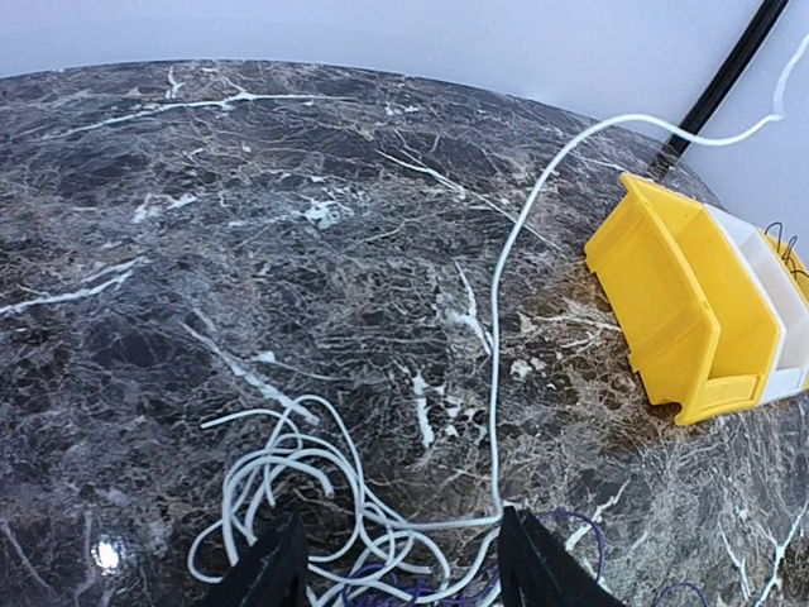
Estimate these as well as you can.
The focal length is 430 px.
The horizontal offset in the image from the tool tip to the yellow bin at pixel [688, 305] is 17.7 centimeters right.
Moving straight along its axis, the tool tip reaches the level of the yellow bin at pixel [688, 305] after 14.3 centimeters.
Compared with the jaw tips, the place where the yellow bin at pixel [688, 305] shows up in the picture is higher.
